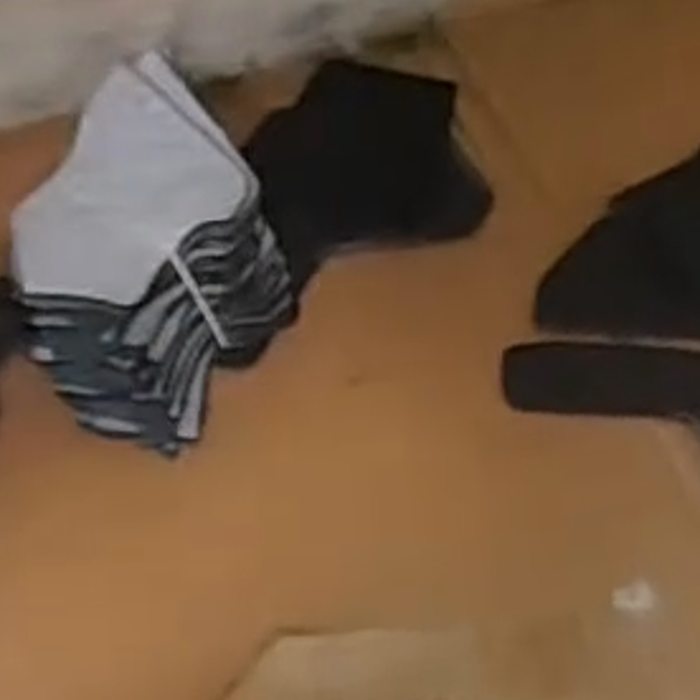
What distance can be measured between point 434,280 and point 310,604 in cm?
18.3

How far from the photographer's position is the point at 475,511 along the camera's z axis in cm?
64.2

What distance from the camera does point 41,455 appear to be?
67.2 centimetres

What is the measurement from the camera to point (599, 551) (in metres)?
0.630

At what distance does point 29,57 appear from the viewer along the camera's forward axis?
0.713 metres

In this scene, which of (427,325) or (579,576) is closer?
(579,576)

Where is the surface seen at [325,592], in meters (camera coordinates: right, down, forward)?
(-0.010, 0.102, 0.626)

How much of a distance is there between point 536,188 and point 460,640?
25.6 cm

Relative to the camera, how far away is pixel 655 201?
0.750 meters

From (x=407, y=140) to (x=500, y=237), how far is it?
0.079 m

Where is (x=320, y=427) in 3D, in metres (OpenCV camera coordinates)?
(-0.013, 0.035, 0.673)

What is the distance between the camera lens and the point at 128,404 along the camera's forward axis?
64.9 centimetres

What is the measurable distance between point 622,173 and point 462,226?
0.088 metres

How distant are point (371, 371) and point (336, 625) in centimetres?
13.1

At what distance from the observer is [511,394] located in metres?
0.684

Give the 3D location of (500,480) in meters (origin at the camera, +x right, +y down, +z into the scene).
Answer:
(0.066, 0.057, 0.652)

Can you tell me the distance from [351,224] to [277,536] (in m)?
0.179

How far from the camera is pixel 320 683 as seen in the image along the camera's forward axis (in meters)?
0.600

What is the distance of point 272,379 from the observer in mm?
692
